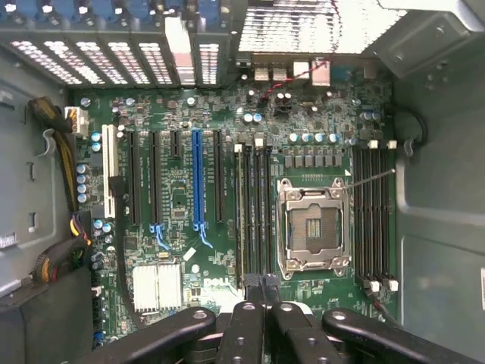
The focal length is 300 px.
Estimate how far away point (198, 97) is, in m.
0.295
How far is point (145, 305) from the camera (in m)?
0.283
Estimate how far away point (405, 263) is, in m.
0.305
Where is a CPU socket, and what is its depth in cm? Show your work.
Pixel: (312, 214)
Endpoints: (311, 187), (314, 269)
Size in the image = sqrt((314 - 311)^2 + (269 - 187)^2) = 82 px
Real size ≈ 8.3 cm
Depth = focal length * real size / size in the image = 300 * 8.3 / 82 = 30.4 cm
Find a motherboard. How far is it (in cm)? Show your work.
Pixel: (243, 176)
Endpoints: (92, 216), (393, 188)
Size in the image = sqrt((393 - 92)^2 + (216 - 188)^2) = 302 px
Real size ≈ 30.6 cm
Depth = focal length * real size / size in the image = 300 * 30.6 / 302 = 30.4 cm
